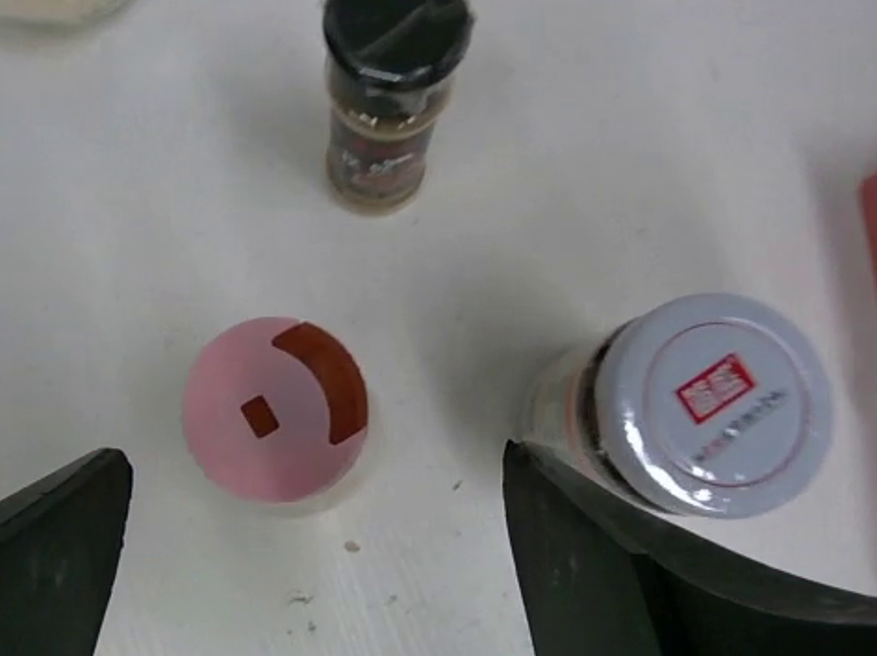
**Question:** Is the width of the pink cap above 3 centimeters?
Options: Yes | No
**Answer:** Yes

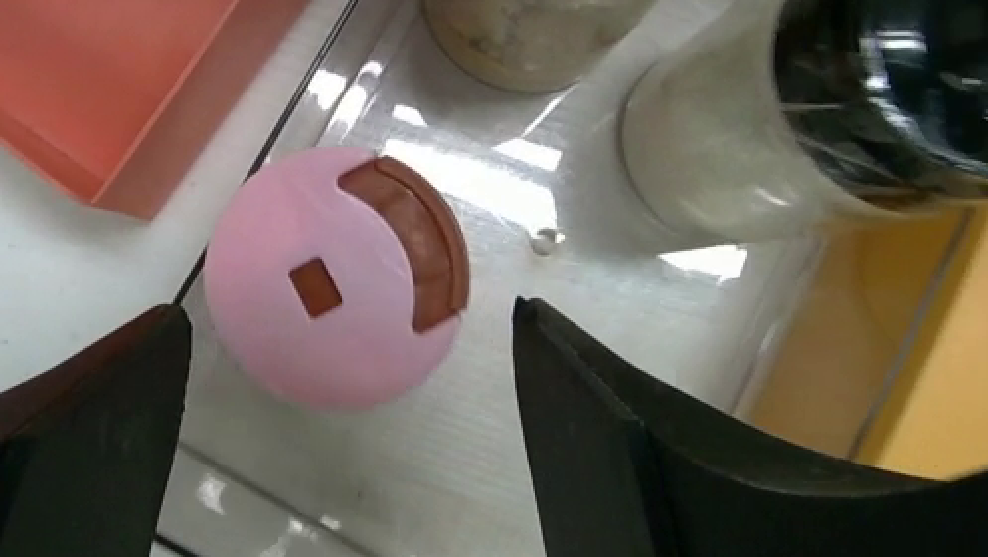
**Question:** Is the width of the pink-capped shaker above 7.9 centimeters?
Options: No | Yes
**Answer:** No

